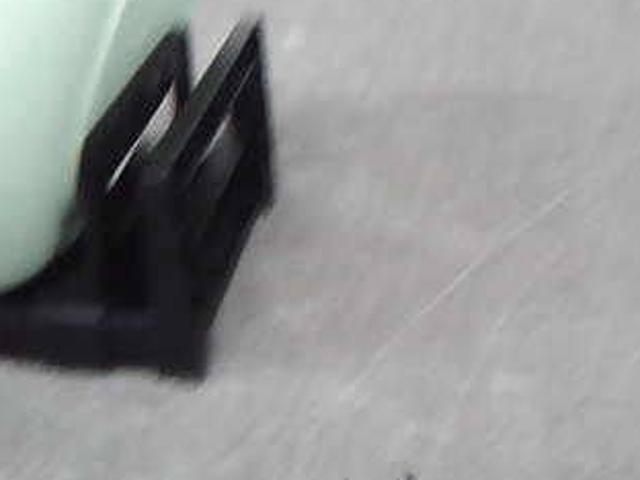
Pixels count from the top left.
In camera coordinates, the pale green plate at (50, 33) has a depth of 22.8 centimeters.
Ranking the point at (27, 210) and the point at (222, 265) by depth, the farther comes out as the point at (222, 265).
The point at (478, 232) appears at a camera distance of 37.1 centimeters.
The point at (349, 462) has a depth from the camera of 27.3 centimeters.
